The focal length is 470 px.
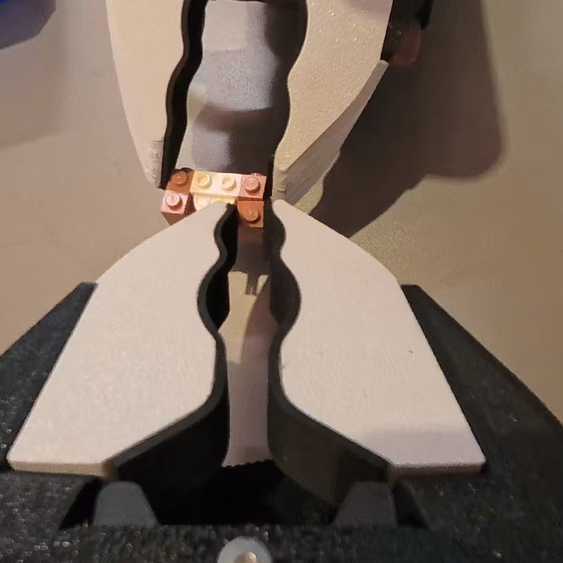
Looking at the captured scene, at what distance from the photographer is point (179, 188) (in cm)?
14.7

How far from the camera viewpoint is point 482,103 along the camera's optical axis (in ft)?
0.61

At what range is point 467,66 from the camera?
0.619 feet

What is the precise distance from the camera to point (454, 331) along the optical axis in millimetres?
87

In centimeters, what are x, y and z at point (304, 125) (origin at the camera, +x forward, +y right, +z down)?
(13.1, 0.6, -4.5)

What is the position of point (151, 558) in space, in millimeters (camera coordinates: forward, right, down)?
(51, -14, 29)

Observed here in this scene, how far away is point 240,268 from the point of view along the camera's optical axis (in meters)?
0.19

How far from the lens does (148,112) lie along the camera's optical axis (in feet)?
0.44

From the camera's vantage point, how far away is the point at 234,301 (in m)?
0.18

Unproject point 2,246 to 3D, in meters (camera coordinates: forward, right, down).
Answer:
(0.204, -0.127, -0.017)

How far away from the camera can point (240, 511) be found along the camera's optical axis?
168 millimetres

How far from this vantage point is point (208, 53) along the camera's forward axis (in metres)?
0.21
